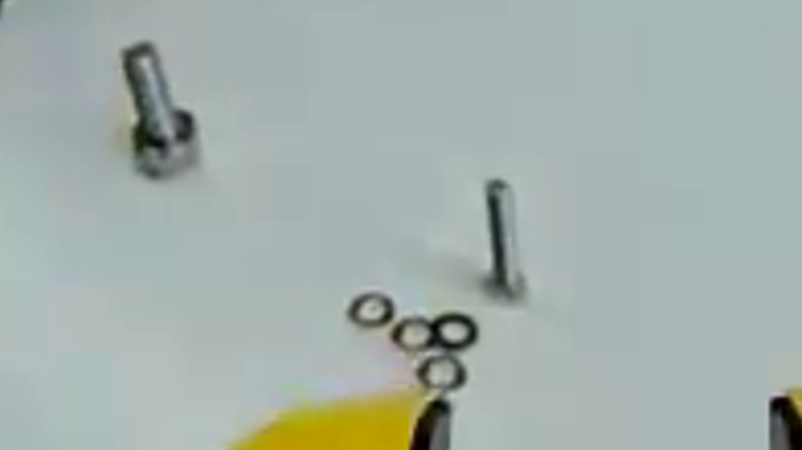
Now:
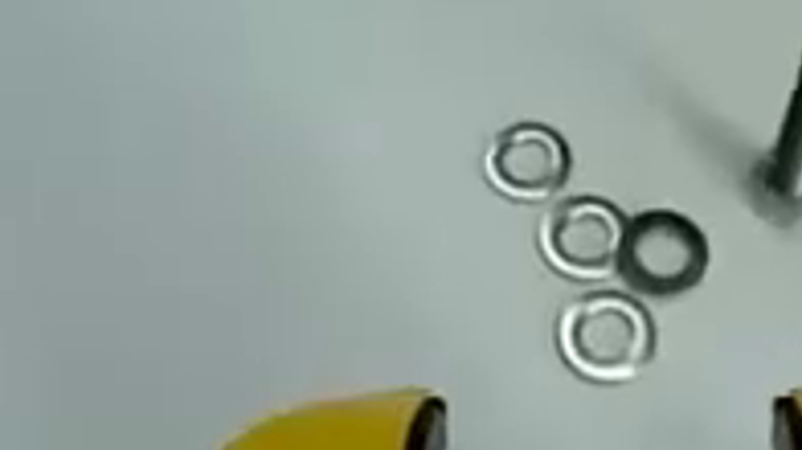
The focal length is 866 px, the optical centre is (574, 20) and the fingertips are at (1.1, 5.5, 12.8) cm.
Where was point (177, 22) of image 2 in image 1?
[136, 297]
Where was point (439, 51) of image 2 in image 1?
[290, 270]
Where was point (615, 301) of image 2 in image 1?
[437, 361]
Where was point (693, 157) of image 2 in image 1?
[452, 283]
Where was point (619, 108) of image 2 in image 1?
[408, 269]
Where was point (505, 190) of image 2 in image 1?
[363, 328]
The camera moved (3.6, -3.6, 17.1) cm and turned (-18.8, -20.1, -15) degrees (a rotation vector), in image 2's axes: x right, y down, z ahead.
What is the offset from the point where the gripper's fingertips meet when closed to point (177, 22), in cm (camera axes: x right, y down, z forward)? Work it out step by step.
In image 1: (136, 297)
Lens distortion: too large to triangulate
Estimated depth ~ 21.8 cm
Right of the camera ~ -10.8 cm
Down from the camera ~ 0.1 cm
From the fingertips = (right, down, depth) - fingertips = (-10.8, 0.1, 21.8) - (1.1, 5.5, 12.8) = (-11.9, -5.4, 9.0) cm
Between the fingers? no
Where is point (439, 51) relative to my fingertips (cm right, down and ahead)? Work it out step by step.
In image 1: (290, 270)
Lens distortion: too large to triangulate
Estimated depth ~ 20.9 cm
Right of the camera = (x - centre x) * depth / focal length = (439 - 574) * 20.9 / 866 = -3.3 cm
Down from the camera = (y - centre y) * depth / focal length = (51 - 20) * 20.9 / 866 = 0.7 cm
From the fingertips = (right, down, depth) - fingertips = (-3.3, 0.7, 20.9) - (1.1, 5.5, 12.8) = (-4.4, -4.8, 8.1) cm
Between the fingers? no
